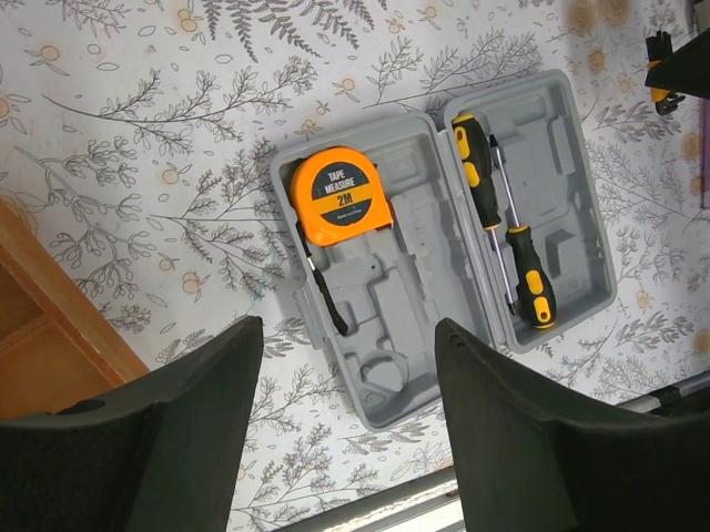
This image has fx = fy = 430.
Panning a tight window horizontally from the tape measure at 338,200 toward the screwdriver at 536,296: is that a pan to the right or left?
right
Which is nearer the left edge of the frame, the tape measure at 338,200 or the screwdriver at 536,296?
the tape measure
